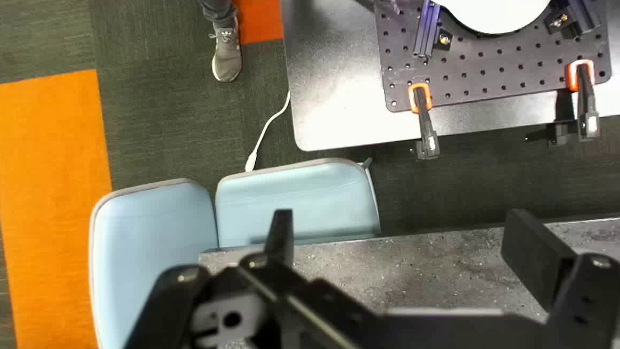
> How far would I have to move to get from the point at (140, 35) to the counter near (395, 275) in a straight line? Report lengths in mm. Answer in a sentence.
The distance from the point at (140, 35) to the counter near (395, 275) is 1558 millimetres.
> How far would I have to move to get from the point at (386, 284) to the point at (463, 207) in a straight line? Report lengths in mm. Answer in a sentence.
The distance from the point at (386, 284) to the point at (463, 207) is 984 millimetres.
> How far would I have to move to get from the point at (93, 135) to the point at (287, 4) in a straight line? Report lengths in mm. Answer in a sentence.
The distance from the point at (93, 135) to the point at (287, 4) is 1455 millimetres.
